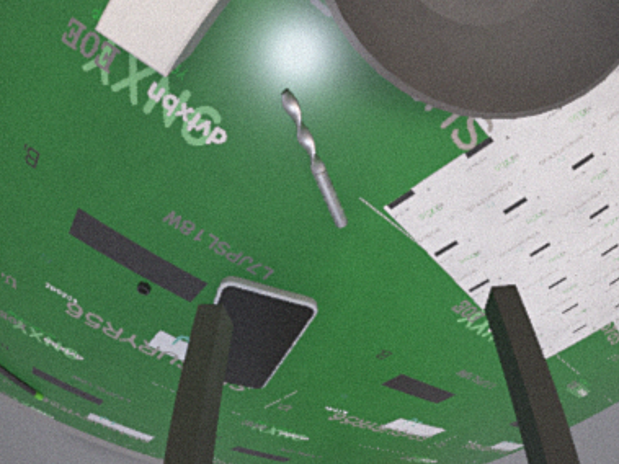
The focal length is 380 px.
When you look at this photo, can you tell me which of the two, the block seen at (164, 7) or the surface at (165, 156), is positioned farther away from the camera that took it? surface at (165, 156)
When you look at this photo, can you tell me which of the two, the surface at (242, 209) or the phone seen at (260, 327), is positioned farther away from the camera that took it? phone seen at (260, 327)
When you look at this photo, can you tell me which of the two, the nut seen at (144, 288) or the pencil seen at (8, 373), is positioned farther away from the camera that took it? pencil
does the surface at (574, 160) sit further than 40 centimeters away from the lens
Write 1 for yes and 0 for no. 0
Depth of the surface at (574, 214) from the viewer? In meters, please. 0.214
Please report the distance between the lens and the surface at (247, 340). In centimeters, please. 29.1
